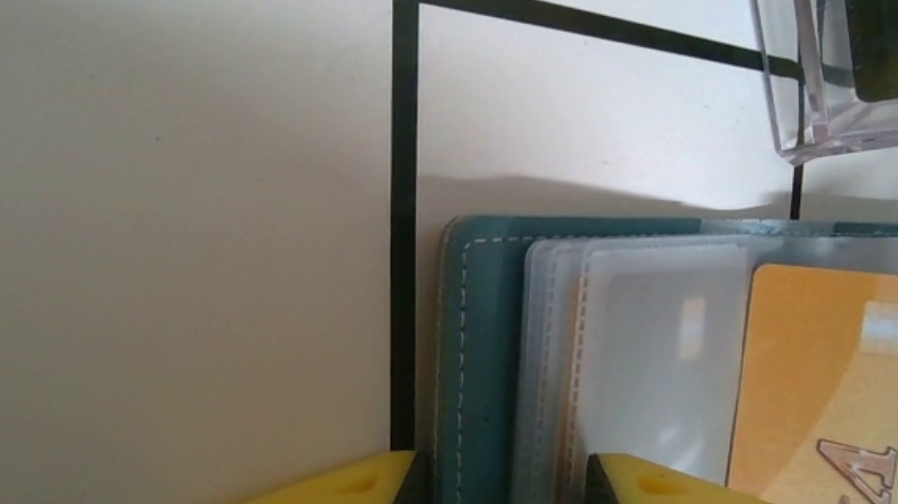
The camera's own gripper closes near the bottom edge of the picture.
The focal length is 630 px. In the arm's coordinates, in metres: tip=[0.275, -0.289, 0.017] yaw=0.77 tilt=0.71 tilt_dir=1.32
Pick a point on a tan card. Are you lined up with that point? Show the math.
Tan card: at (857, 392)
Spot straight below the gripper: (509, 481)
Gap right in the image: about 0.071 m
Gap up in the image: about 0.005 m
Image right, in the arm's axes = (cos(yaw), sin(yaw)) = (cos(0.77), sin(0.77)) = (0.718, 0.696)
Image up, in the arm's axes = (-sin(yaw), cos(yaw)) = (-0.696, 0.718)
Move = gap right * image right + gap up * image up = 0.071 * (0.718, 0.696) + 0.005 * (-0.696, 0.718) = (0.047, 0.053) m
Goal = tip + move = (0.275, -0.289) + (0.047, 0.053) = (0.322, -0.236) m
Length of the move = sqrt(0.047^2 + 0.053^2) = 0.071 m
Lined up (within 0.02 m)? 0.071 >= 0.02, so no
